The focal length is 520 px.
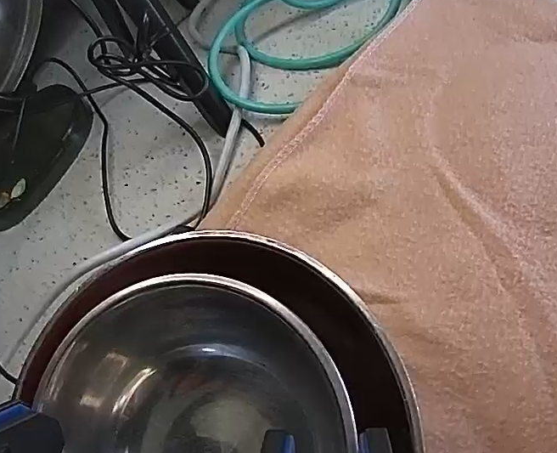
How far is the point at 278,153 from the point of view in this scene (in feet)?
0.827

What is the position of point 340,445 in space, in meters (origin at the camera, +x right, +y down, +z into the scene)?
(0.016, 0.057, 0.128)

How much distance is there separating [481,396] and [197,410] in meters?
0.103

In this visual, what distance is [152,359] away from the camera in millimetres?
171

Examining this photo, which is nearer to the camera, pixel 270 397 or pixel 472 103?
pixel 270 397

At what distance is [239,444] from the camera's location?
16.0cm

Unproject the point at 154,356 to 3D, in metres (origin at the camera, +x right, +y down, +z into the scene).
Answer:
(-0.042, 0.043, 0.171)

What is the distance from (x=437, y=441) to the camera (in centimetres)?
17.4

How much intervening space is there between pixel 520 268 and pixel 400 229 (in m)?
0.053

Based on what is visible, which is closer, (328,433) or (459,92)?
(328,433)

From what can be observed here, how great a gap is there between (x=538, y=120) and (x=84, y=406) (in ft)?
0.743

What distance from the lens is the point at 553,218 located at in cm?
19.8

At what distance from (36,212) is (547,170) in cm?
34.2

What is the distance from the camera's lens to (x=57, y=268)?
1.099 feet

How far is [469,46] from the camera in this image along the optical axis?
257mm

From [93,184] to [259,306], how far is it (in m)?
0.250

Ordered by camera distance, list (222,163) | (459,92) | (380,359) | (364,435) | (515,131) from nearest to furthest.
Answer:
(364,435) → (380,359) → (515,131) → (459,92) → (222,163)

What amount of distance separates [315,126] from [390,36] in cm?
7.1

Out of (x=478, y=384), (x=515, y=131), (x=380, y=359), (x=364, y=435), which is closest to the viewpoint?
(x=364, y=435)

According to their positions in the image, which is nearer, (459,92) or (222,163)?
(459,92)

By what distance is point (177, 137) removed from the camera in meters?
0.349

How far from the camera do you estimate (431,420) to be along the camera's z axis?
17.9cm

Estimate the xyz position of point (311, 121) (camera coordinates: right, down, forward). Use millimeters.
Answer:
(15, -52, 254)
